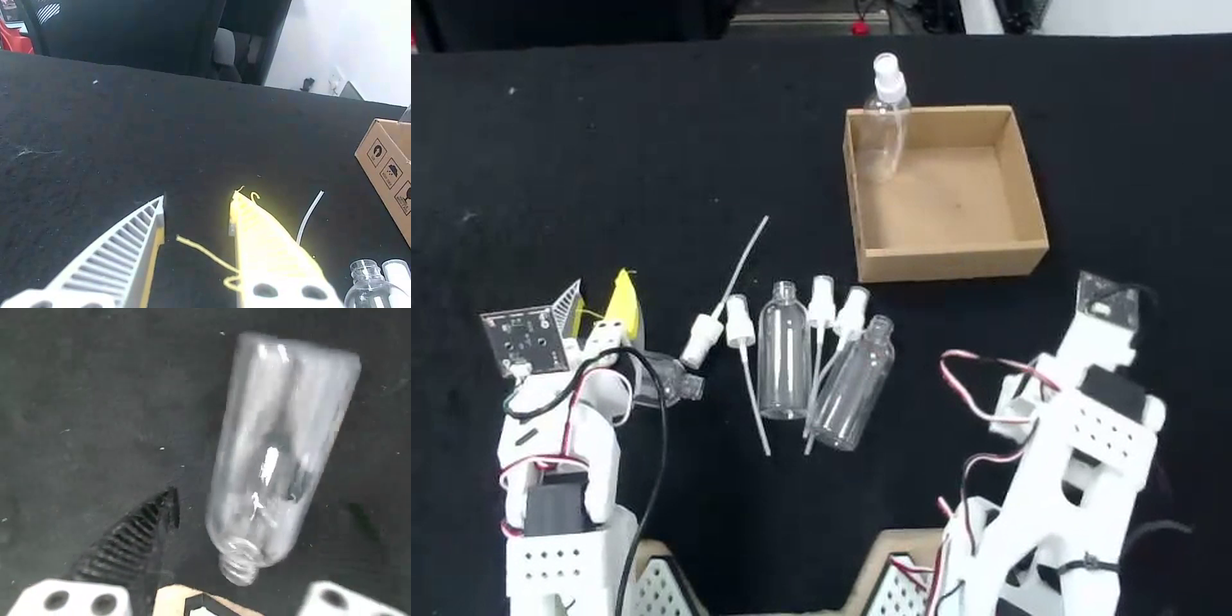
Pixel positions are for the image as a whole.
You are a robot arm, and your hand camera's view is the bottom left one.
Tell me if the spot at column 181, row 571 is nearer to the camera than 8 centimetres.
no
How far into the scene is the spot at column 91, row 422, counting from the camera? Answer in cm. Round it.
about 15 centimetres
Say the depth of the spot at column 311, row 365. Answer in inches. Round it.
about 5 inches
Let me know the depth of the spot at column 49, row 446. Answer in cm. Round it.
about 15 centimetres
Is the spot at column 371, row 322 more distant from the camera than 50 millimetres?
yes
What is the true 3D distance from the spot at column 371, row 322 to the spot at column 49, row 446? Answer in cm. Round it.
about 16 centimetres
